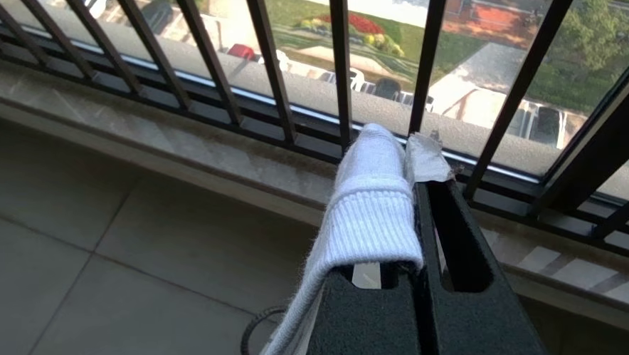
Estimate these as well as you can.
[request] What's the distance from my viewpoint to the point at (100, 196) in centimeters? A rough figure will do.
[reply] 111
[request] Check if the point at (521, 248) is closer to camera than the point at (19, 55). Write 1 for yes and 0 for no.
[reply] 1
[request] What's the depth of the point at (277, 277) in this frame in centimeters? A rough figure will do.
[reply] 100
[request] Is the point at (218, 118) or the point at (58, 201) the nearer one?
[reply] point at (218, 118)
